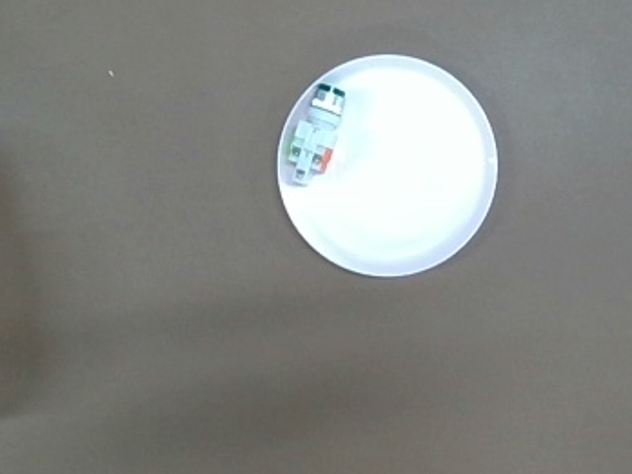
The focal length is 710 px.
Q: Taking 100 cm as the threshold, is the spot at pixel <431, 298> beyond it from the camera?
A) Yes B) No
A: B)
